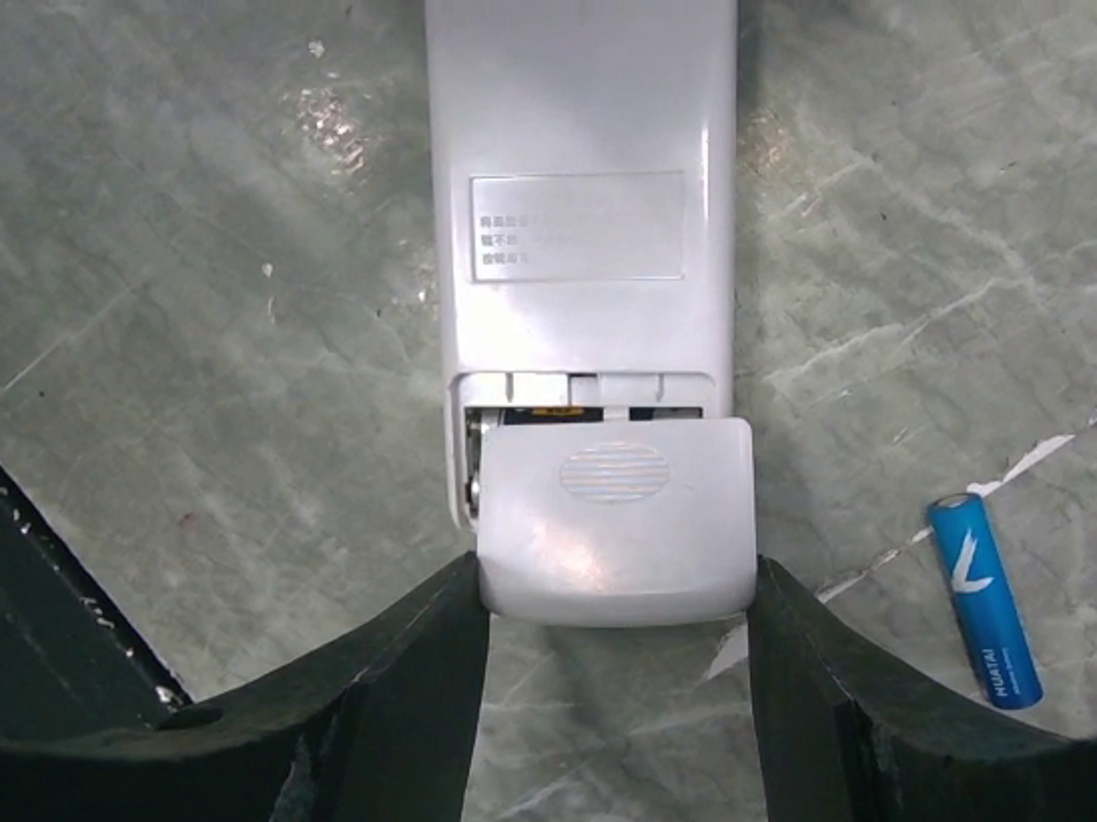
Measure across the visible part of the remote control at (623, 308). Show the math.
Actual size ≈ 5.3 cm
Opposite edges: (441, 316), (733, 304)
Apparent size = √((733 − 441)² + (316 − 304)²) = 292 px
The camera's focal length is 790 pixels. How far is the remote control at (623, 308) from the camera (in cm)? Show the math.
Distance = focal length × actual size ÷ apparent size = 790 × 5.3 ÷ 292 = 14.3 cm
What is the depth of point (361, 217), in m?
0.160
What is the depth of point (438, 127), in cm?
13.8
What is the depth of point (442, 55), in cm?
13.5
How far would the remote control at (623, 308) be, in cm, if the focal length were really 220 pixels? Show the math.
Distance = focal length × actual size ÷ apparent size = 220 × 5.3 ÷ 292 = 4.0 cm
